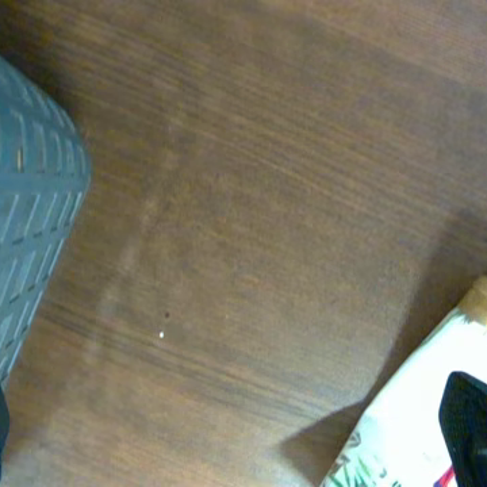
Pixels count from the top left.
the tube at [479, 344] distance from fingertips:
9.3 in
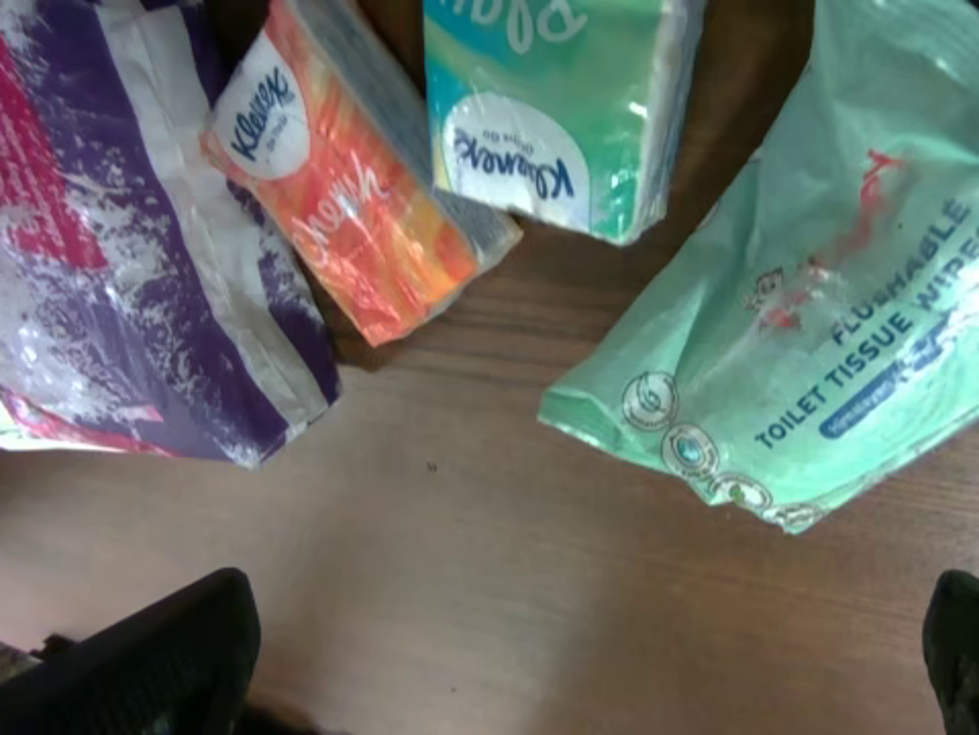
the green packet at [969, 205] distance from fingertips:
3.3 in
